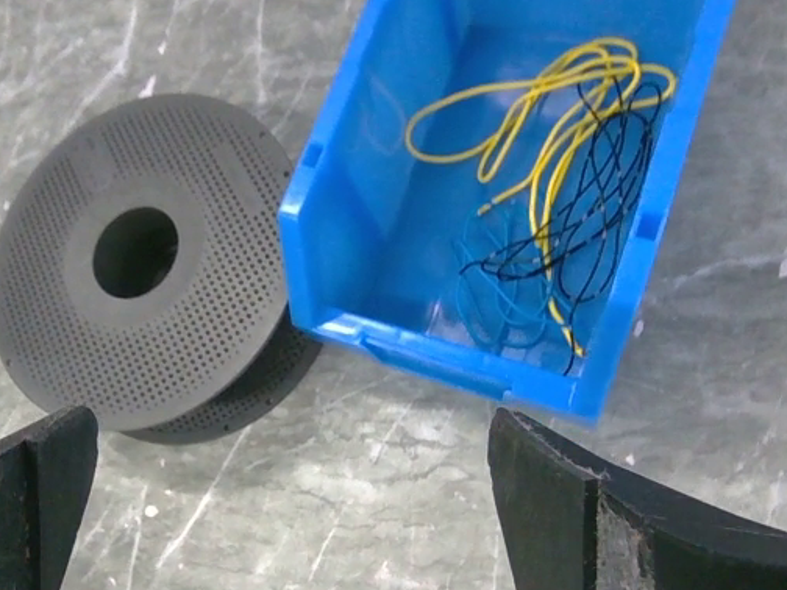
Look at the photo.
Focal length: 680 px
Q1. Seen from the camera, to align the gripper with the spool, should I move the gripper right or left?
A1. left

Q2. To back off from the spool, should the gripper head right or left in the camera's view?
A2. right

